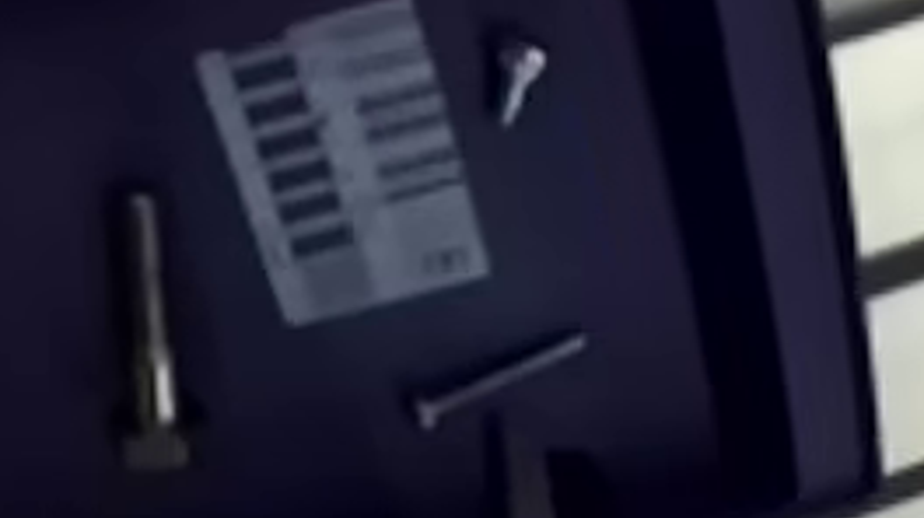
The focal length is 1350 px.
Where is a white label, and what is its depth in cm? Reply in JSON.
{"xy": [327, 103], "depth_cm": 21.2}
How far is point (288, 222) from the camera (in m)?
0.22
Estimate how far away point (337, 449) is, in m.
0.24
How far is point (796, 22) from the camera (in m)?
0.18
